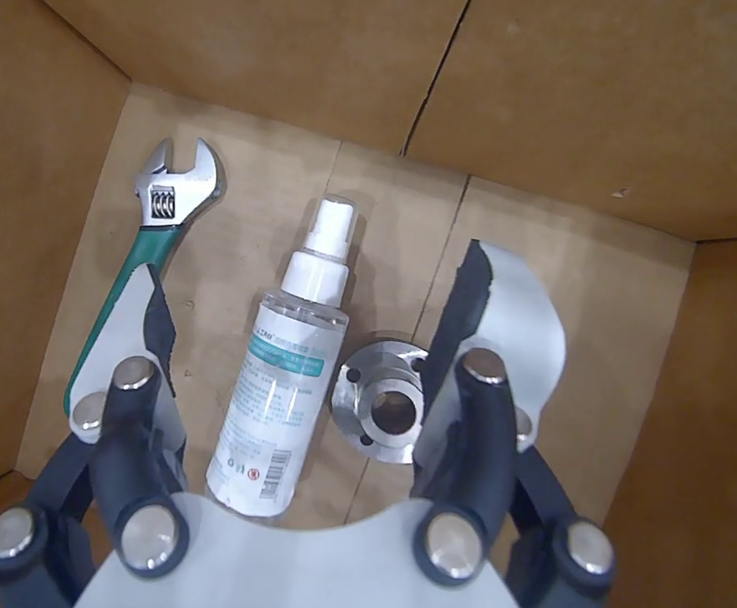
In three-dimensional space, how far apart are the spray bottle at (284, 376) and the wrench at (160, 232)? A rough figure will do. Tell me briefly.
About 9 centimetres, straight-line.
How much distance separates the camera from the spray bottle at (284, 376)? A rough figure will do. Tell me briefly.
16 centimetres from the camera.
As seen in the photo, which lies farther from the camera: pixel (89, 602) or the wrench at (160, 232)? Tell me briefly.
Looks like the wrench at (160, 232).
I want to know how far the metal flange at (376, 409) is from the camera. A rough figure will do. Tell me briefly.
Around 18 centimetres.
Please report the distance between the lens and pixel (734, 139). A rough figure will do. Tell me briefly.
Its depth is about 10 centimetres.
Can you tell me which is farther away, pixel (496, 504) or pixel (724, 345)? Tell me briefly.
That's pixel (724, 345).
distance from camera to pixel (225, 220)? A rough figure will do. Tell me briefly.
It's about 19 centimetres away.
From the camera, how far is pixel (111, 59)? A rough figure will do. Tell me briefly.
About 15 centimetres.
